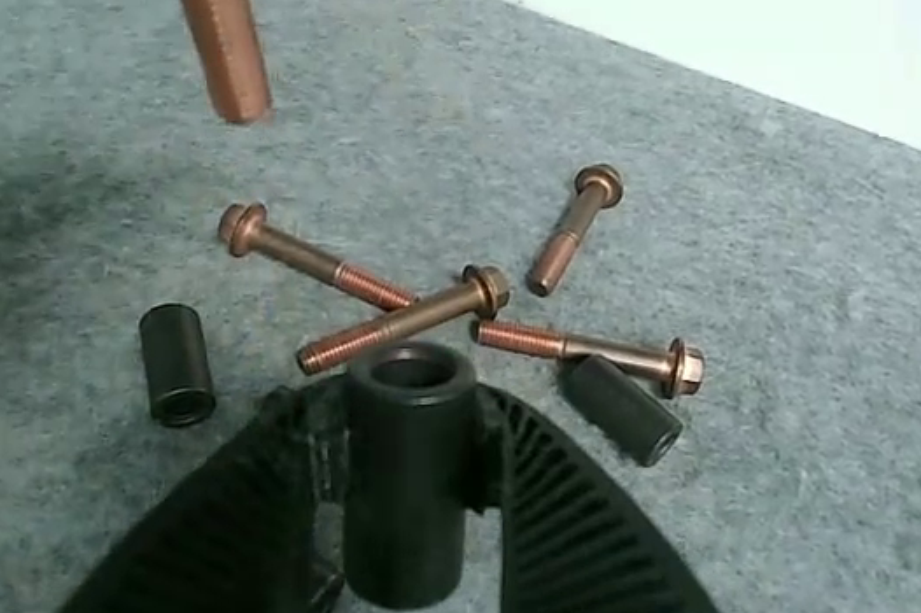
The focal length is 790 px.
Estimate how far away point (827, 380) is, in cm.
27.6
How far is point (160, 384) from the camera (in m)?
0.223
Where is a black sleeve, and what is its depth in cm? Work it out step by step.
Location: (410, 486)
Endpoints: (414, 342), (416, 608)
Size in the image = sqrt((416 - 414)^2 + (608 - 342)^2) = 266 px
Physical size: about 4.1 cm
Distance from the camera = focal length * physical size / size in the image = 790 * 4.1 / 266 = 12.2 cm
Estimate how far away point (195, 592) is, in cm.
8.2
